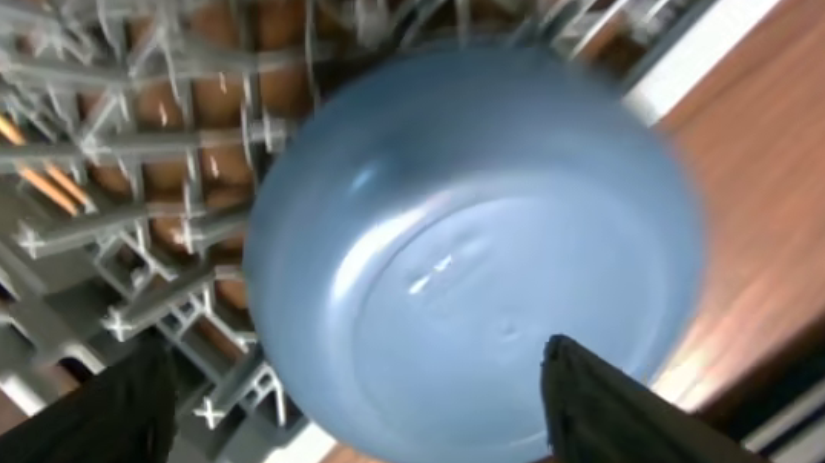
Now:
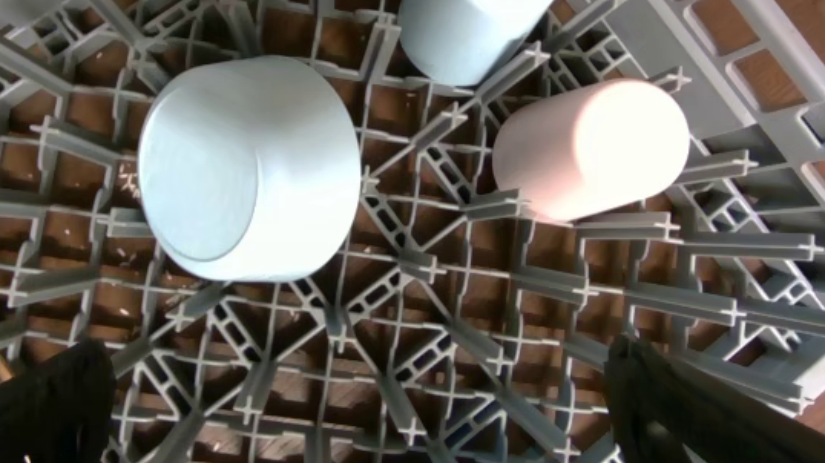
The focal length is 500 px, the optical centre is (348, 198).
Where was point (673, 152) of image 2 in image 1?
out of view
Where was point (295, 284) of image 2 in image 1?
out of view
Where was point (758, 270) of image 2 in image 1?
out of view
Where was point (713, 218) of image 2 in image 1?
out of view
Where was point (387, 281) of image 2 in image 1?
out of view
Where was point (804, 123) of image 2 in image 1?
out of view
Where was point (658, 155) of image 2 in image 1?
out of view
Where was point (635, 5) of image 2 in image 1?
out of view
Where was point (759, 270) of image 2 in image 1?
out of view
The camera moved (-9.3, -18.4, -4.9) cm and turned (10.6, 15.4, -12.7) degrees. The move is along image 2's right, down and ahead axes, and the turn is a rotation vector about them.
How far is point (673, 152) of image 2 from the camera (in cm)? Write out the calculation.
Same point in image 1: out of view, so can't triangulate
Estimated depth ≈ 22.0 cm
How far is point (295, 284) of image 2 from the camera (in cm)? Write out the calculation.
Same point in image 1: out of view, so can't triangulate
Estimated depth ≈ 30.4 cm
